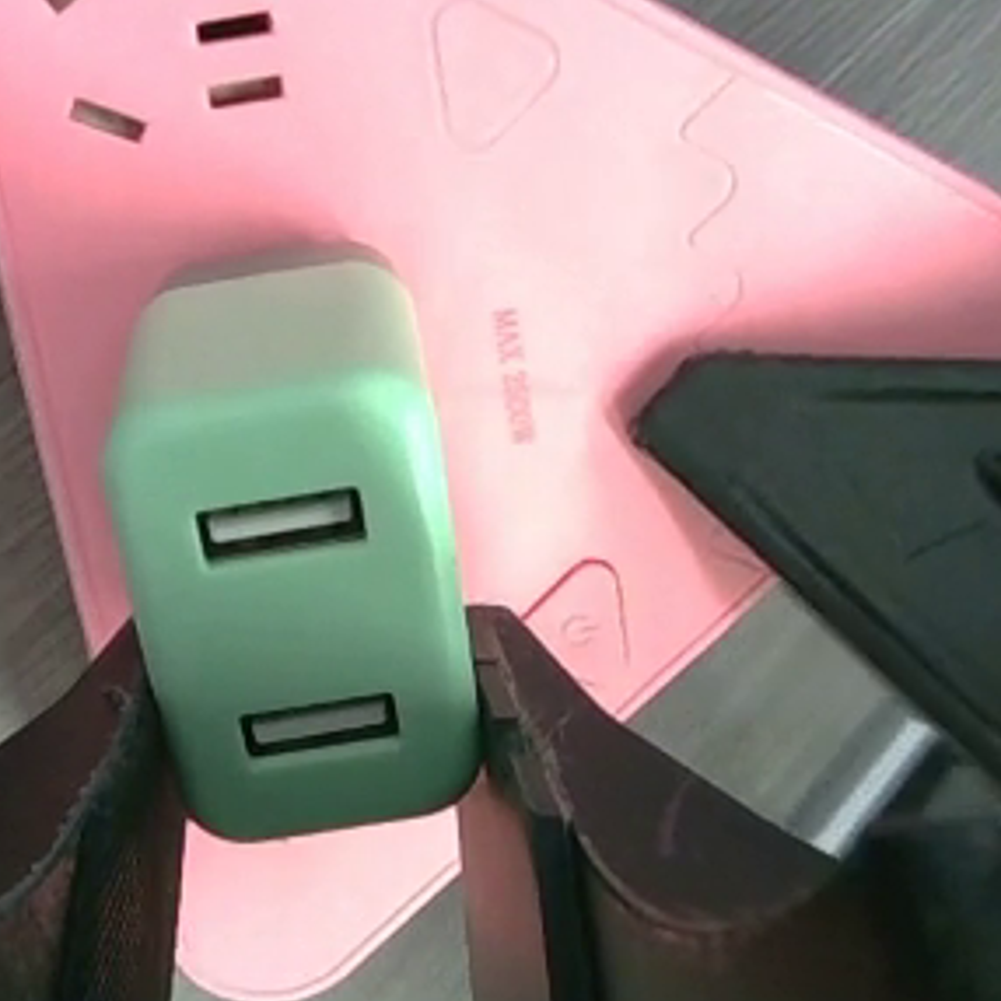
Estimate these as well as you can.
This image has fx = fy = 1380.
The way the pale green USB plug located at 274,446 must go, vertically in the frame, to land at the socket located at 236,40 is up.
With the camera unmoved, the horizontal direction the socket located at 236,40 must move in to be centred is right.
